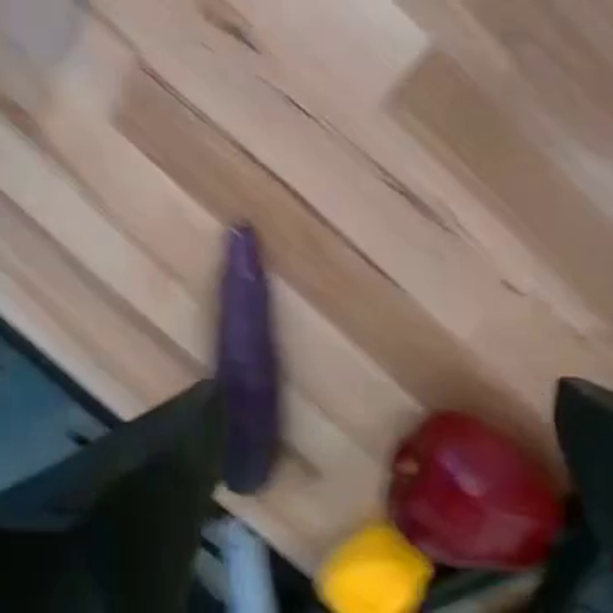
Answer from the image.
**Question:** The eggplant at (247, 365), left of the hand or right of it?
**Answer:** Left.

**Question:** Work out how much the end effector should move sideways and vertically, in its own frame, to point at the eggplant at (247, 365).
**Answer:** Left by 6.3 cm; down by 7.2 cm.

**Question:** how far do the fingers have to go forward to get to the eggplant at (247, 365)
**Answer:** Approx. 16.3 cm.

